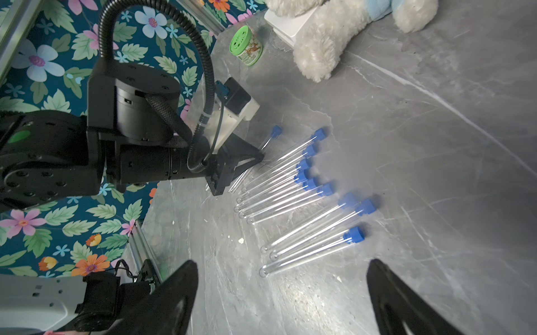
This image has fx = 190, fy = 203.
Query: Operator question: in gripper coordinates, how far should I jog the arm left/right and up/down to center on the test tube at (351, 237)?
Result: right by 8.0 centimeters; down by 7.3 centimeters
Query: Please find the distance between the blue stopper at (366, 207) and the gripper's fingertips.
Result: 15.8 centimeters
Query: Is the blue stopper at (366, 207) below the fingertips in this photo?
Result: no
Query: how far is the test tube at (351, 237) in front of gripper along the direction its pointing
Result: 8.9 centimeters
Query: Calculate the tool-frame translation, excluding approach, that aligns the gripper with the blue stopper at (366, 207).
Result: right by 10.1 centimeters; down by 5.1 centimeters
